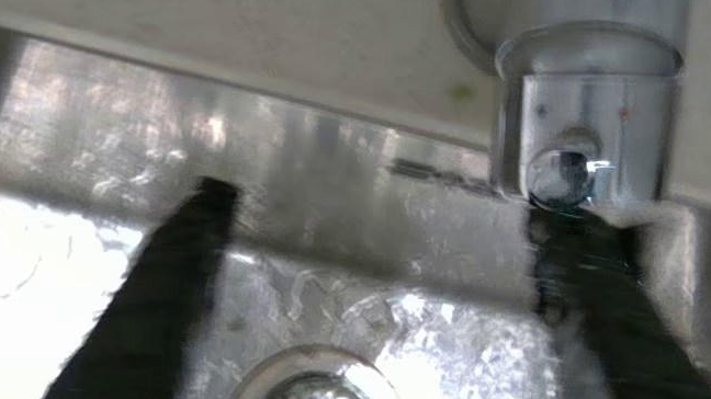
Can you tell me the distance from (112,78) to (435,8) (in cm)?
11.1

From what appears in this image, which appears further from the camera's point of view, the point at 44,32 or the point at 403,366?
the point at 403,366

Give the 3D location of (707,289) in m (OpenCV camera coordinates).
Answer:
(0.172, 0.045, 0.360)

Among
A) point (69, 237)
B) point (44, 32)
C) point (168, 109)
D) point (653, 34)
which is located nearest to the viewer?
point (653, 34)

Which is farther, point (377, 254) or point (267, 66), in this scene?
point (377, 254)

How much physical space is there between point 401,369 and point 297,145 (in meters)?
0.20

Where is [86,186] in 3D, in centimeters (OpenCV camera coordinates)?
(-13.9, -0.6, 36.4)

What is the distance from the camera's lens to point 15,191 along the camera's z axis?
386 mm

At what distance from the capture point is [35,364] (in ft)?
1.23

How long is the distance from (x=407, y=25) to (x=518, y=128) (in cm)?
8.0

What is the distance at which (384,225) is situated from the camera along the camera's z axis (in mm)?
347

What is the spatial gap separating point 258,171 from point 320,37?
81 millimetres

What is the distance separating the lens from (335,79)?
237 mm

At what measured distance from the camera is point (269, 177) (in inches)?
12.17

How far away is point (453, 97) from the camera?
24.5cm

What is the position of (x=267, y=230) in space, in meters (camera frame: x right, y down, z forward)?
(-0.048, 0.018, 0.390)

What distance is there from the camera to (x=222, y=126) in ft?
0.87

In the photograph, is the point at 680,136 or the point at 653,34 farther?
the point at 680,136

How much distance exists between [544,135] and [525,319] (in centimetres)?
28.7

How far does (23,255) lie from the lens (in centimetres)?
38.4

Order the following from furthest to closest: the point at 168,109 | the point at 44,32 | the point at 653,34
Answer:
the point at 168,109, the point at 44,32, the point at 653,34

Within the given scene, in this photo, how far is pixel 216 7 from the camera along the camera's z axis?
0.23m

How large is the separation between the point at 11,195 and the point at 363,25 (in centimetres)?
24.8
